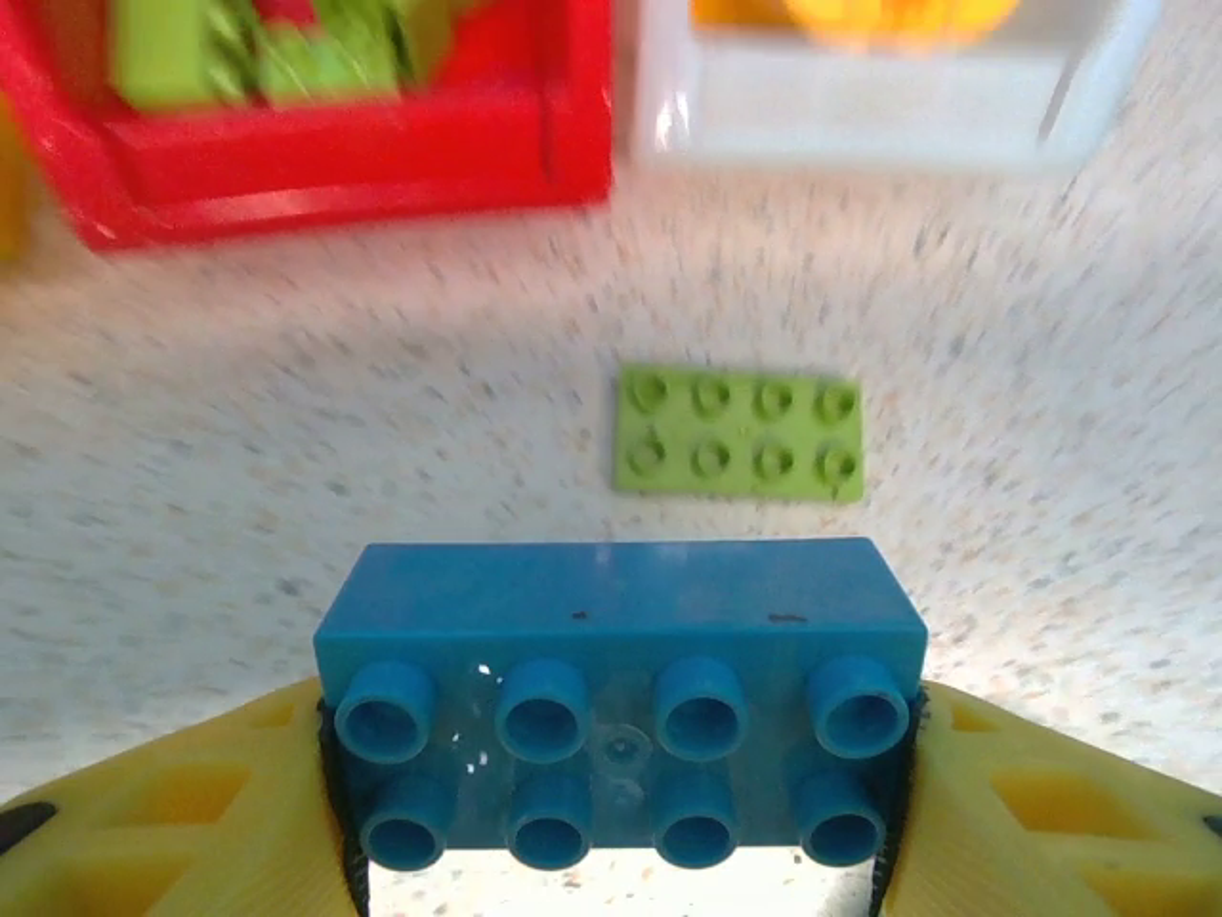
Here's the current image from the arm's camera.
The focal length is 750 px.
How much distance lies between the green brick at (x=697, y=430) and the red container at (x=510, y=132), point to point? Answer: 3.2in.
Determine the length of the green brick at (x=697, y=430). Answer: 2.5in.
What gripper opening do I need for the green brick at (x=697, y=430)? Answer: 1.3in.
